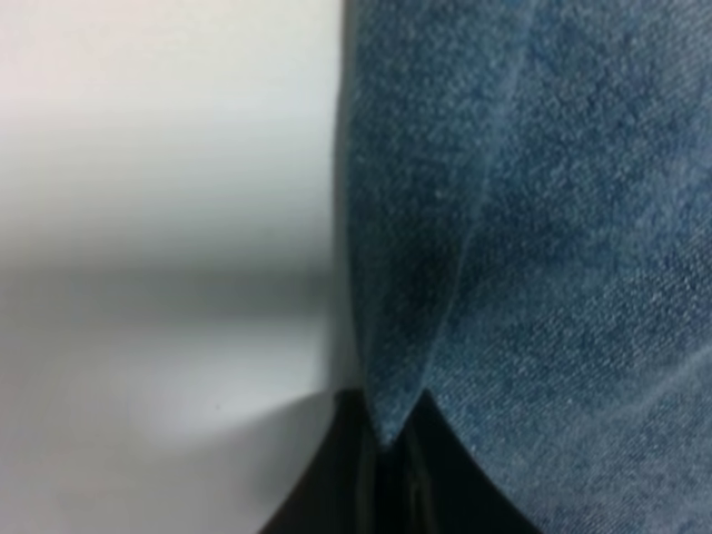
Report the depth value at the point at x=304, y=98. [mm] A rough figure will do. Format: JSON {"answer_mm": 100}
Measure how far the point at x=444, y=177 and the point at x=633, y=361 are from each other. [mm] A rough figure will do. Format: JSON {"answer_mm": 53}
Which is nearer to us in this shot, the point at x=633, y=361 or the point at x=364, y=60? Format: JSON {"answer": "point at x=364, y=60"}
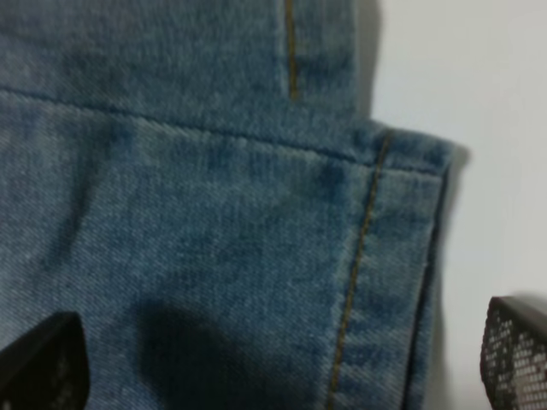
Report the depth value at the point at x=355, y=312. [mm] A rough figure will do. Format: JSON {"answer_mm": 130}
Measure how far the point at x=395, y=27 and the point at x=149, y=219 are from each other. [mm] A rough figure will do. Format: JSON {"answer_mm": 77}
